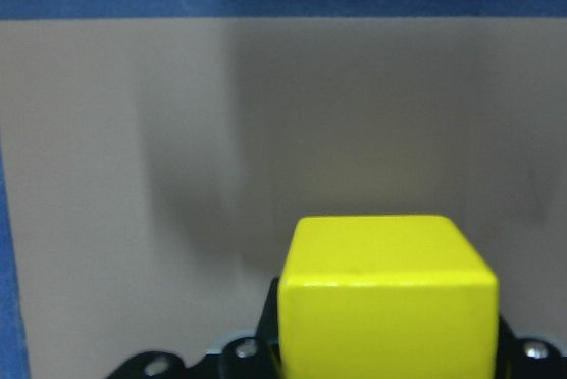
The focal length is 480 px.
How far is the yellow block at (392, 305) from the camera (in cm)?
11.2
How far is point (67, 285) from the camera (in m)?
0.170
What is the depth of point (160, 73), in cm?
15.3
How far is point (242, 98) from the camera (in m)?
0.155
